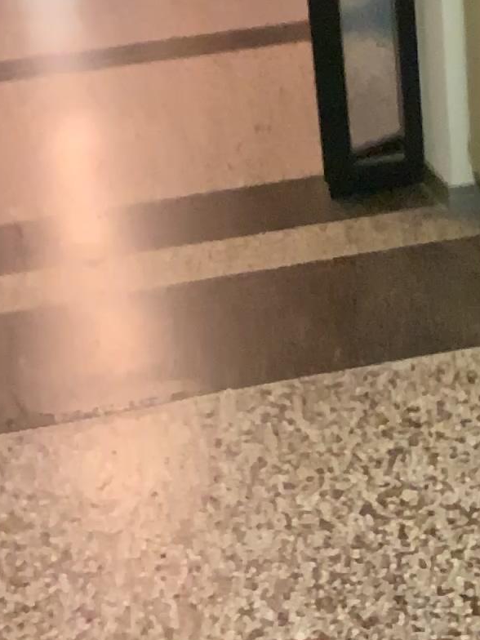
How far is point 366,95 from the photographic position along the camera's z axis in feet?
14.4

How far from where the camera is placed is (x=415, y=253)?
373cm

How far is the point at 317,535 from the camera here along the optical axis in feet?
8.34

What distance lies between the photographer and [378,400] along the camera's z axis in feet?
9.77

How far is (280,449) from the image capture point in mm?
2842

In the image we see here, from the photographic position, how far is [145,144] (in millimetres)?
4902

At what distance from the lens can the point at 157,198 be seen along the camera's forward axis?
4381mm

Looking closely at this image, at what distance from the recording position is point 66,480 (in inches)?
112

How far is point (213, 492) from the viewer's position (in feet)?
8.94
